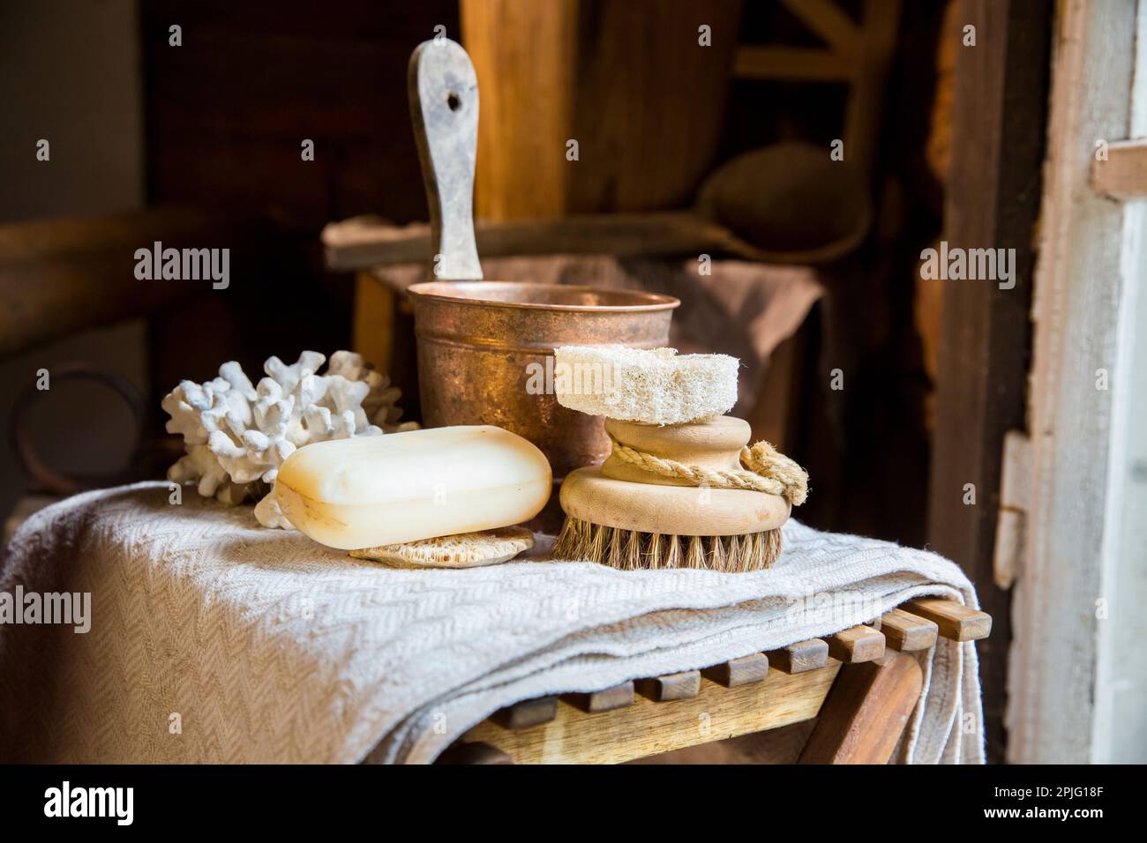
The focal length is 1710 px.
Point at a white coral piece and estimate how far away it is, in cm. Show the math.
Pixel: (273, 422)
Edge pixels: (168, 470), (397, 388)
Size in pixels = √((397 − 168)² + (470 − 388)²) = 243 px
Physical size ≈ 13.7 cm
Distance from the camera = focal length × physical size / size in pixels = 1710 × 13.7 / 243 = 96.4 cm
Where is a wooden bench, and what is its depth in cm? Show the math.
Pixel: (741, 698)
Edge pixels: (438, 758), (989, 630)
Size in pixels = √((989 − 438)² + (758 − 630)²) = 566 px
Physical size ≈ 27.9 cm
Distance from the camera = focal length × physical size / size in pixels = 1710 × 27.9 / 566 = 84.3 cm
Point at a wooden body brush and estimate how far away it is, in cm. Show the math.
Pixel: (677, 487)
Edge pixels: (560, 399), (787, 518)
Size in pixels = √((787 − 560)² + (518 − 399)²) = 256 px
Physical size ≈ 13.1 cm
Distance from the camera = focal length × physical size / size in pixels = 1710 × 13.1 / 256 = 87.5 cm
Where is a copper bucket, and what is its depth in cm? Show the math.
Pixel: (501, 317)
Edge pixels: (412, 55), (553, 503)
Size in pixels = √((553 − 412)² + (503 − 55)²) = 470 px
Physical size ≈ 26.5 cm
Distance from the camera = focal length × physical size / size in pixels = 1710 × 26.5 / 470 = 96.4 cm
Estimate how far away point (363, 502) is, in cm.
84.5
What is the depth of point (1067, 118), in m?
1.176
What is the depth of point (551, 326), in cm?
93.3
